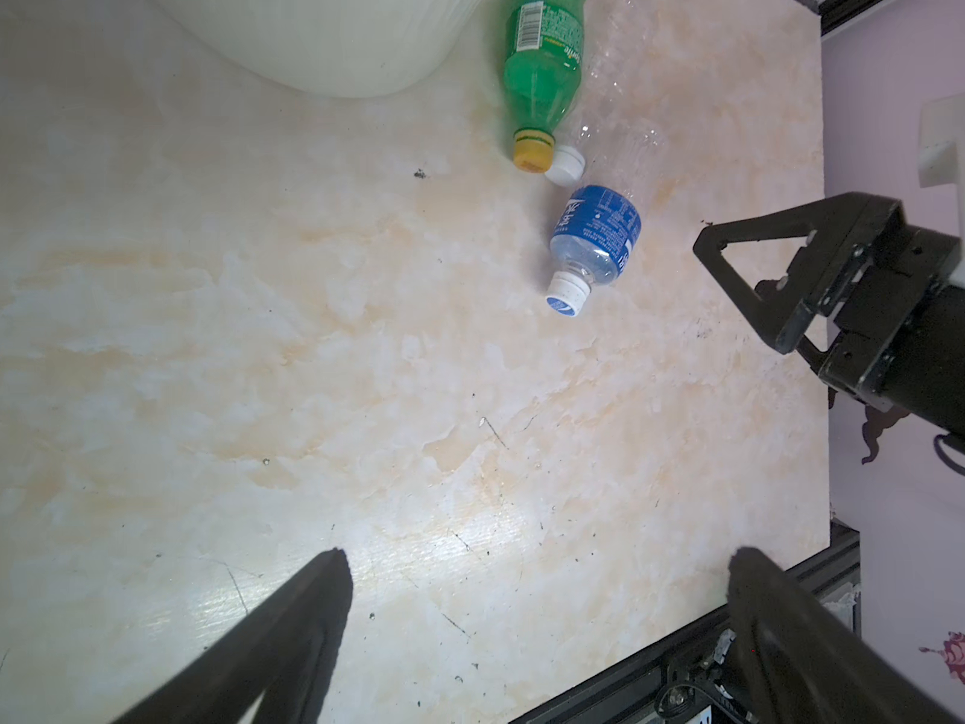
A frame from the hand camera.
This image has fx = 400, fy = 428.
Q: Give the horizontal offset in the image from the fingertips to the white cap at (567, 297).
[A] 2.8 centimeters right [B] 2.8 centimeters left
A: [A] 2.8 centimeters right
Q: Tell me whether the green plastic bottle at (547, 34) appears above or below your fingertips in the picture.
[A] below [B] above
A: [B] above
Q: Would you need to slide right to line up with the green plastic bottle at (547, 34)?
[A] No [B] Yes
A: [B] Yes
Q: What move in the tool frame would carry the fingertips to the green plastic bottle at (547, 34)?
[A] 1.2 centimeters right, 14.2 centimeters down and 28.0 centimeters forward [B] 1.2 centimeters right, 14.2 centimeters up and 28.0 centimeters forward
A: [B] 1.2 centimeters right, 14.2 centimeters up and 28.0 centimeters forward
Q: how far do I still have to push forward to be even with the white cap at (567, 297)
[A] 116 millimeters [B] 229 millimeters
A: [B] 229 millimeters
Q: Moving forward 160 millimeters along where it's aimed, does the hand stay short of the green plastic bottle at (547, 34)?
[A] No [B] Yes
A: [B] Yes
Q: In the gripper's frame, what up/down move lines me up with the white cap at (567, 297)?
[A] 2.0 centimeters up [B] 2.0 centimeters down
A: [B] 2.0 centimeters down
